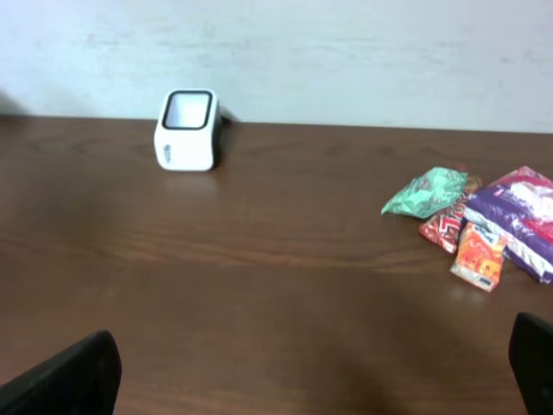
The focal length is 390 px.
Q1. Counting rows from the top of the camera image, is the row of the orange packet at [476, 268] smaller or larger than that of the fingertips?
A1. smaller

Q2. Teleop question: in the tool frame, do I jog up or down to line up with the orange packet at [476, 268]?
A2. down

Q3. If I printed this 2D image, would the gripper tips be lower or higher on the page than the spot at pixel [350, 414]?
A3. higher

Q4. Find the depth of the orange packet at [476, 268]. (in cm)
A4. 43.8

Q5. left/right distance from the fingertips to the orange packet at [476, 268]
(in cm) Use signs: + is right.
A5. 19.4

